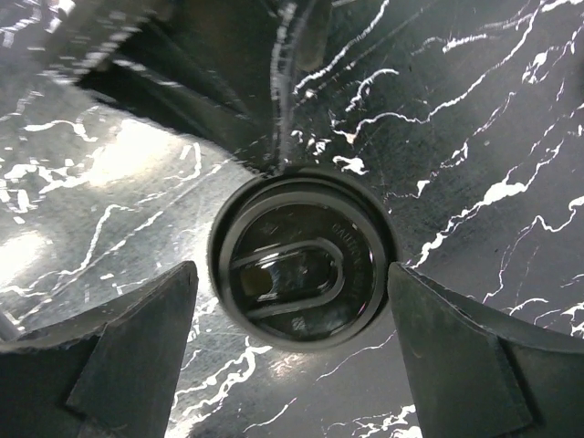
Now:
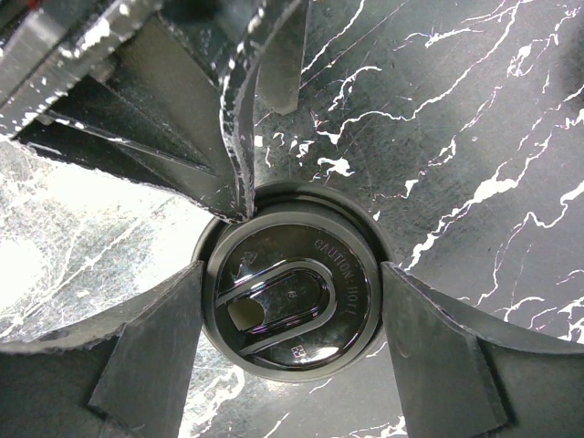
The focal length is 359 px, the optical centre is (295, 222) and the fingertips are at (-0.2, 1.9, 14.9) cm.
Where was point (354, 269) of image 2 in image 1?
[364, 257]
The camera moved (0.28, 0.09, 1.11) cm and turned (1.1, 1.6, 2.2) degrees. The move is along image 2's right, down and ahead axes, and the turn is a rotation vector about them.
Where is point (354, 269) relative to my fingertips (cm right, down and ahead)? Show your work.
Match in image 1: (364, 257)
Lens distortion: small
With the camera's turn undone = (364, 257) rotated by (-1.1, -1.6, -2.2) degrees = (355, 261)
Parallax in y = 261 − 269 = -8 px, too small to triangulate
Estimated depth ≈ 13.7 cm
Right of the camera = (x − centre x) × depth ÷ focal length = (354 − 295) × 13.7 ÷ 359 = 2.3 cm
Down from the camera = (y − centre y) × depth ÷ focal length = (269 − 222) × 13.7 ÷ 359 = 1.8 cm
From the fingertips = (right, down, depth) − fingertips = (2.3, 1.8, 13.7) − (-0.2, 1.9, 14.9) = (2.5, -0.1, -1.2) cm
Would the fingertips close on that exact spot? maybe
